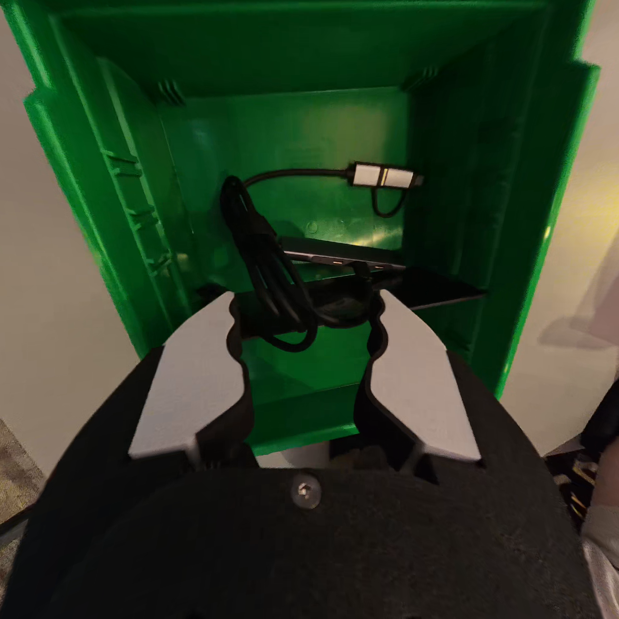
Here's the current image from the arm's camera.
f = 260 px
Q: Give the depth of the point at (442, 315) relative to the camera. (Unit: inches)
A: 8.5 inches
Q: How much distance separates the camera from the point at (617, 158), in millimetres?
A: 234 millimetres
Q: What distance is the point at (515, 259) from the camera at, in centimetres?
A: 15.2 centimetres
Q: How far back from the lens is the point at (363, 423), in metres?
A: 0.075 metres
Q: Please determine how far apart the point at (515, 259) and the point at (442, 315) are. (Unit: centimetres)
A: 7.3 centimetres
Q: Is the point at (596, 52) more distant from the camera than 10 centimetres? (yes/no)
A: yes
